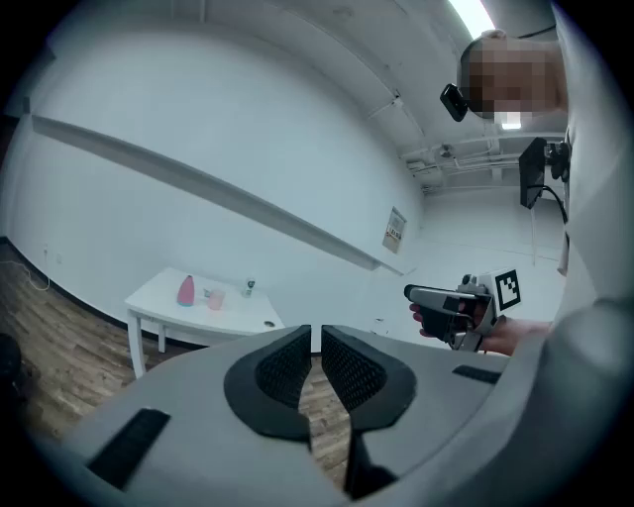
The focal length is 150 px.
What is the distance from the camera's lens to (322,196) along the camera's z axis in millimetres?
1293

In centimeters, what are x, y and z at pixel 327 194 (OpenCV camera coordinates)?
(7.9, -55.2, 131.8)

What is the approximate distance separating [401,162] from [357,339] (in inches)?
100.37

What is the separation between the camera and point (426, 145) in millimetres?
1454

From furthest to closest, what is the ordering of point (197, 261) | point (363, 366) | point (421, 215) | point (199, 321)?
1. point (421, 215)
2. point (197, 261)
3. point (199, 321)
4. point (363, 366)

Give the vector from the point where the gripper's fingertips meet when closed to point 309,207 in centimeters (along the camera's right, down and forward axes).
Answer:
(-8.7, -45.8, 113.8)

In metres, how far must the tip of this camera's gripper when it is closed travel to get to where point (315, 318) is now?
1.657

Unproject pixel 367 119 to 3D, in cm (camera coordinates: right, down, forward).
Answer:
(59.2, -166.7, 142.2)

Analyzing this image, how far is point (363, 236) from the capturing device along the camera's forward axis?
5.282ft

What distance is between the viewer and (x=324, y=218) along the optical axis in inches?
52.47

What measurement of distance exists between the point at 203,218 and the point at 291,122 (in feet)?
3.561

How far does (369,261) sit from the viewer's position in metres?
1.933

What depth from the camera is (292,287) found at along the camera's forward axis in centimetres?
143.4

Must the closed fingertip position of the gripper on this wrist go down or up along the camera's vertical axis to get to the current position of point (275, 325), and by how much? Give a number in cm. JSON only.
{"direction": "down", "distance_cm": 36.3}

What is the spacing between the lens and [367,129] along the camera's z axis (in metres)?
1.444

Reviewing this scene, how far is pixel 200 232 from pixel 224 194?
34.8 centimetres

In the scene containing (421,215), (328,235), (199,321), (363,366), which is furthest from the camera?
(421,215)

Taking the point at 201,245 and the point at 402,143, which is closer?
the point at 201,245

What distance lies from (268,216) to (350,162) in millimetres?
988

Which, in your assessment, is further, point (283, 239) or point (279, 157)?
point (283, 239)

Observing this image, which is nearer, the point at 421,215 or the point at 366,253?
the point at 366,253

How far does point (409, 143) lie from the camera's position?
160.0cm

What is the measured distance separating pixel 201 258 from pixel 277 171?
914 mm

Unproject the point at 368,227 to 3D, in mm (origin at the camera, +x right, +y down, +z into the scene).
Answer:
(557, -309, 1634)

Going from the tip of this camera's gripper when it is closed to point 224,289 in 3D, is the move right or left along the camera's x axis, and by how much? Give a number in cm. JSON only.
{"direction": "left", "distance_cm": 69.5}

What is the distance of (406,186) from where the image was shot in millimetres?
1951

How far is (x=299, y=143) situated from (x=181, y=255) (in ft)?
4.370
